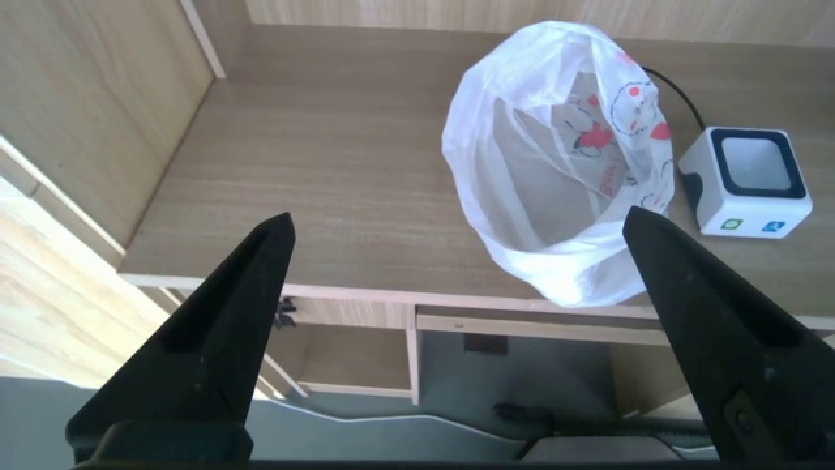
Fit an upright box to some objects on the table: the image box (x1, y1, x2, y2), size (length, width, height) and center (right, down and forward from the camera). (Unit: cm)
- white plastic bag: [442, 22, 673, 307], [30.8, 23.2, 11.3], [14.7, -8.3, 46.6] cm

